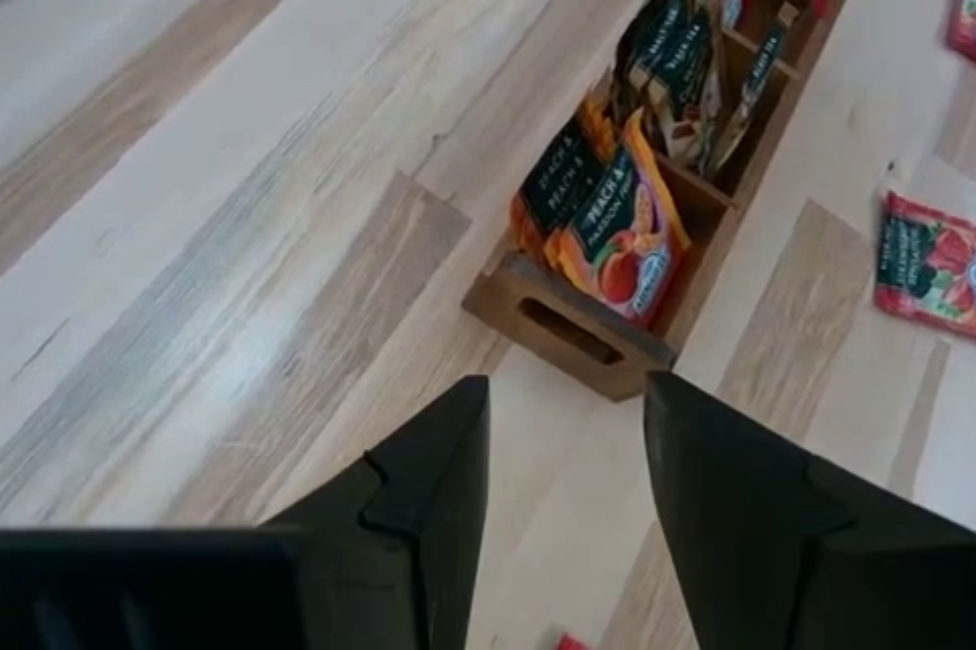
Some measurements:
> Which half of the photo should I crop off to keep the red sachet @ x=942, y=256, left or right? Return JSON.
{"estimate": "left"}
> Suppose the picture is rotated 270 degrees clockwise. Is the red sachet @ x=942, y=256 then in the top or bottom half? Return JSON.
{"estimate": "top"}
